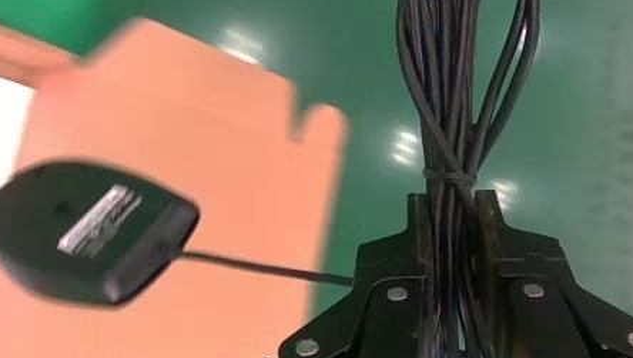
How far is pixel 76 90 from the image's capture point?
43.7 centimetres

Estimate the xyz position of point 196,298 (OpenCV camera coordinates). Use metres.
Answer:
(-0.086, 0.088, 0.468)

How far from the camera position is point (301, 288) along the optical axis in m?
0.537

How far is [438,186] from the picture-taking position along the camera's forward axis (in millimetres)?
145

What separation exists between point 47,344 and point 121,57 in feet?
0.613

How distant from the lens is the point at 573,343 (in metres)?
0.092

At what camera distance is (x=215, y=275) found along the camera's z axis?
1.575ft

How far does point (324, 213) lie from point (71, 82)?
0.222m

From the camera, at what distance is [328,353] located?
0.100 metres

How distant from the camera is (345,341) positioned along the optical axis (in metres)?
0.103

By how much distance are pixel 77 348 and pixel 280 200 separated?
18.3 cm

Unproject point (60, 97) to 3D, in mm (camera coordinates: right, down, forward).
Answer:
(-165, -52, 440)

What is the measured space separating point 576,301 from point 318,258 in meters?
0.452

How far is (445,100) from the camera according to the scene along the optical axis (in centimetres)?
14.4

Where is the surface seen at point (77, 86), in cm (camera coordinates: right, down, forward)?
(-15.3, -6.0, 43.7)

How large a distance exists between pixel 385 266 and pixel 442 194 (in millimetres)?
29

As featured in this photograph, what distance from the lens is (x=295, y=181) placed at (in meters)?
0.528

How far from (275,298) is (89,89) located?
8.30 inches
